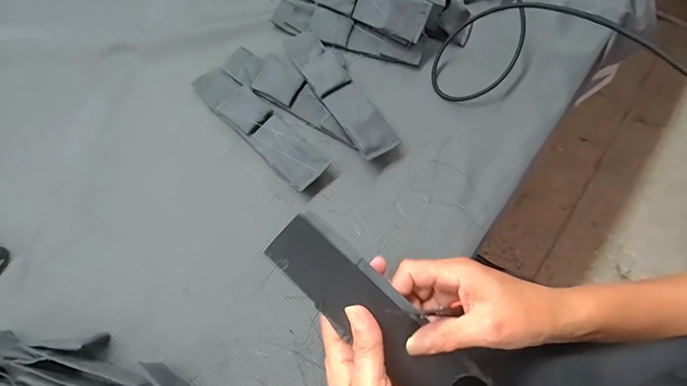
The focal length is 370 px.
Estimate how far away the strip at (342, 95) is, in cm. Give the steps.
Endpoints: (297, 34), (384, 153)
True size: about 17.5 cm
Apparent size = sqrt((384 - 297)^2 + (153 - 34)^2) = 147 px
Distance from the camera = focal length * true size / apparent size = 370 * 17.5 / 147 = 44.0 cm
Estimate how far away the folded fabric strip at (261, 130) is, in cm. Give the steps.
Endpoints: (202, 75), (317, 179)
True size: about 17.9 cm
Apparent size = sqrt((317 - 202)^2 + (179 - 75)^2) = 155 px
Distance from the camera = focal length * true size / apparent size = 370 * 17.9 / 155 = 42.7 cm
